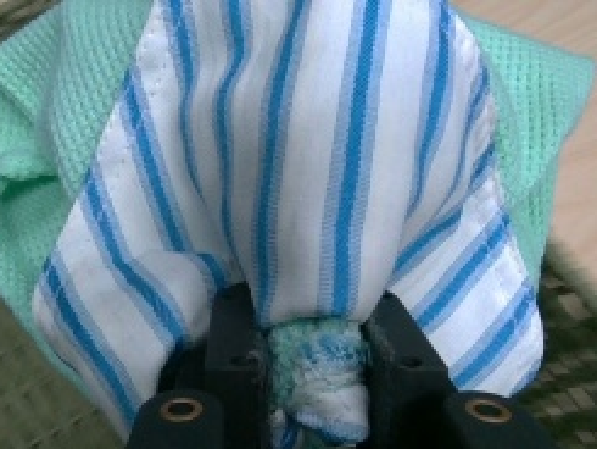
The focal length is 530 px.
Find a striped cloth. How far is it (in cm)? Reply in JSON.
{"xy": [293, 169], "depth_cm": 8.0}
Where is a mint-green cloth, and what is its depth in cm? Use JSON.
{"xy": [71, 67], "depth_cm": 10.0}
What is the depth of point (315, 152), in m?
0.079
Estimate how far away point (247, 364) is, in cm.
7.8
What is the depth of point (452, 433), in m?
0.068
